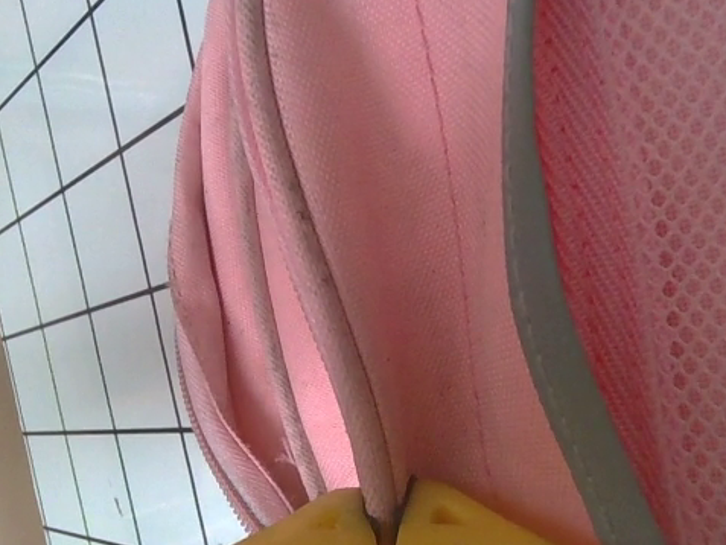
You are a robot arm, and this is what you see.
camera to the surface at (9,238) distance pls
A: 2222mm
B: 577mm
C: 4361mm
D: 1132mm
=> B
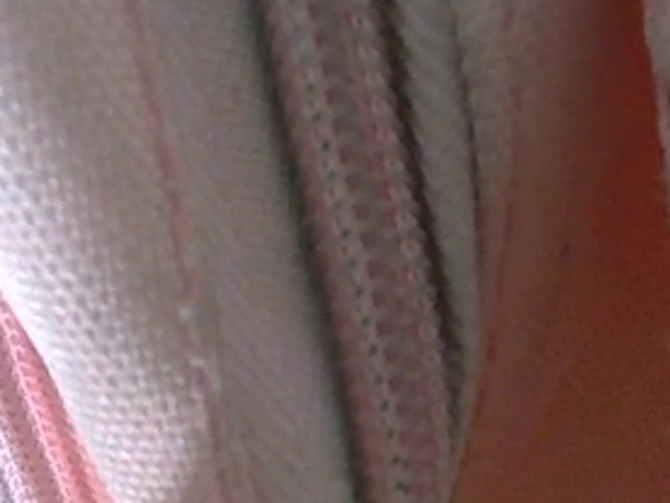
camera to the surface at (404,448) distance pls
A: 46mm
B: 70mm
C: 30mm
D: 106mm
=> B
